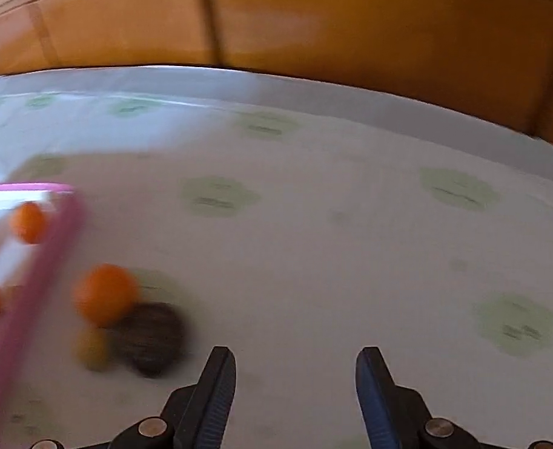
How far into the scene is point 327,437, counting from the camera?
=> 16.9 cm.
Is point 512,71 or point 269,53 the nearer one?
=> Point 512,71.
point 352,20 further than 10 cm from cam
Answer yes or no.
=> Yes.
